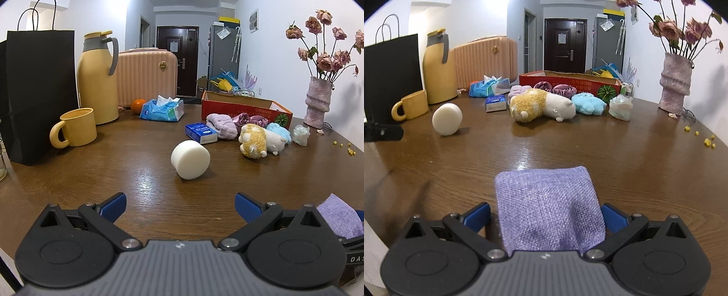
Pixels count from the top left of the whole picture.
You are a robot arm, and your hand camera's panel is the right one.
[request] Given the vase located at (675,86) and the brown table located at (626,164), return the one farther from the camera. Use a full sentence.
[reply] Of the vase located at (675,86) and the brown table located at (626,164), the one farther from the camera is the vase.
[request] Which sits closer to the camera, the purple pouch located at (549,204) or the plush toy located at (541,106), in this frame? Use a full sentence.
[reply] For the purple pouch located at (549,204) versus the plush toy located at (541,106), closer to the camera is the purple pouch.
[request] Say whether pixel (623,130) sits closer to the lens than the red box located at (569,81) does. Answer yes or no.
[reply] yes
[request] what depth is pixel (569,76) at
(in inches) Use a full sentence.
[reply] In camera coordinates, pixel (569,76) has a depth of 25.6 in.
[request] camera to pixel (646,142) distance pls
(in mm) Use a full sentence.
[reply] The range from the camera to pixel (646,142) is 285 mm.
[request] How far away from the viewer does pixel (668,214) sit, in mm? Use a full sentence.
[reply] Along the camera's viewing axis, pixel (668,214) is 149 mm out.
